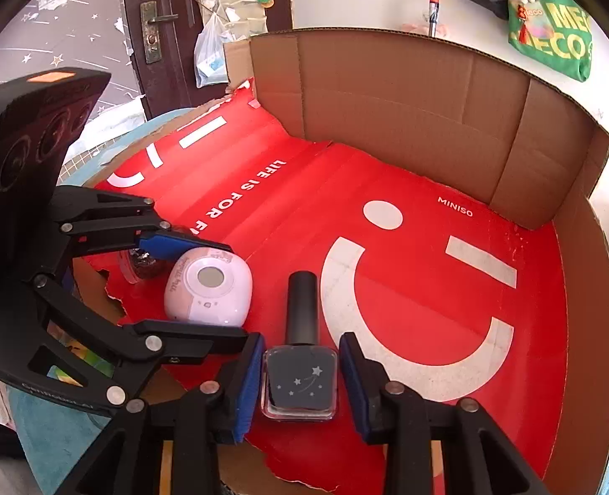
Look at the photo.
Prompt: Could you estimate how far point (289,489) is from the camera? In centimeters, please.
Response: around 7.3 cm

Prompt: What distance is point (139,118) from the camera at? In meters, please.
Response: around 0.620 m

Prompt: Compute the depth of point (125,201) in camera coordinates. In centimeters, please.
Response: around 13.7 cm

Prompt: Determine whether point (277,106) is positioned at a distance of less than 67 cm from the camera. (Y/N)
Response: Y

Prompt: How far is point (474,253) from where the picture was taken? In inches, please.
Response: around 6.5 in

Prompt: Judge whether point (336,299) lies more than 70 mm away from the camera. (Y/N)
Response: Y

